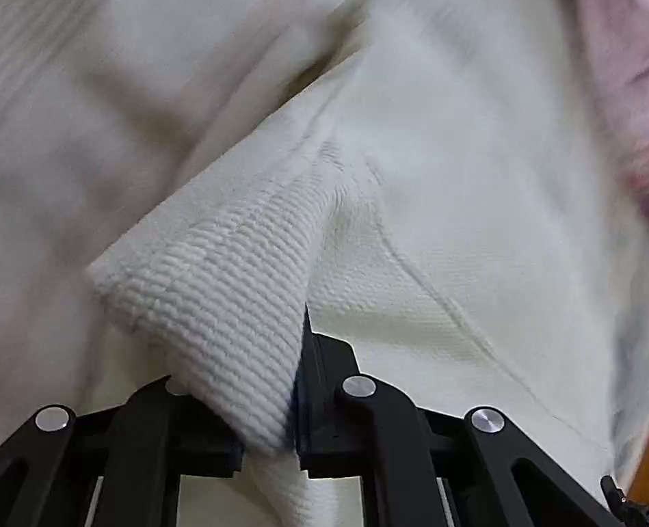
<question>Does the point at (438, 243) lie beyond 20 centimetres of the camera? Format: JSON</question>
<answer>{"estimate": true}</answer>
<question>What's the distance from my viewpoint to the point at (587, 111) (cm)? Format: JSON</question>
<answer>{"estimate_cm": 44.1}</answer>
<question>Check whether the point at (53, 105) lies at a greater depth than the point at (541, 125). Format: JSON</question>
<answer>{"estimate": false}</answer>
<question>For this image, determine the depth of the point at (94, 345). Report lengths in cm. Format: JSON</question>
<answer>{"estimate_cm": 16.1}</answer>
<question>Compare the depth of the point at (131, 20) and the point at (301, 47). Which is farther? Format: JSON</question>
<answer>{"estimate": "point at (301, 47)"}</answer>
